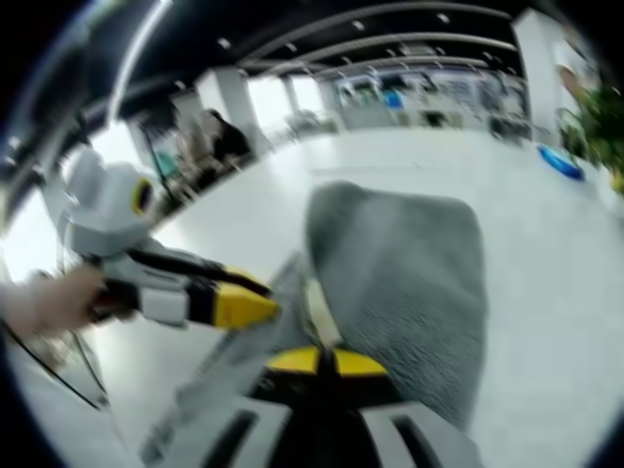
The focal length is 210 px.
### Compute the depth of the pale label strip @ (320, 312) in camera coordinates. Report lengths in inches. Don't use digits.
Five inches

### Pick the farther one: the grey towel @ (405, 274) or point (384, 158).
Point (384, 158)

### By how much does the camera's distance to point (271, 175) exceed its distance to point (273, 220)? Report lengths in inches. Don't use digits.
Eleven inches

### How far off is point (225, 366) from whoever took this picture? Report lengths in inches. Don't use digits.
Five inches

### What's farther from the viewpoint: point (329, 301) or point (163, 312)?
Point (329, 301)

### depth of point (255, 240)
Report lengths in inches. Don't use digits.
Eleven inches

